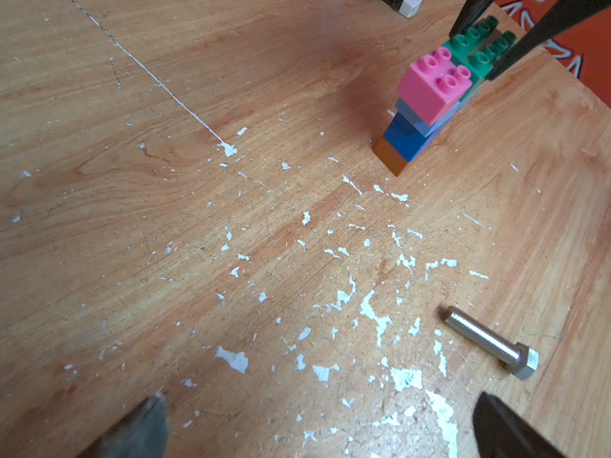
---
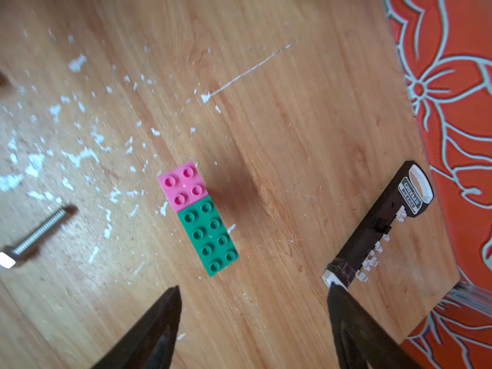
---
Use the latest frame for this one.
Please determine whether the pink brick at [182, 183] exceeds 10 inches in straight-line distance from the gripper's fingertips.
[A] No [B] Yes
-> A
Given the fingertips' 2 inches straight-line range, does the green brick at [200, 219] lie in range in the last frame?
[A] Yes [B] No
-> B
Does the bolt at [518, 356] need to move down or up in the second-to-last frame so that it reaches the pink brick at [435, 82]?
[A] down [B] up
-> B
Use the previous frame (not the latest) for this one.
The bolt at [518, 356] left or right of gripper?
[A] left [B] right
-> B
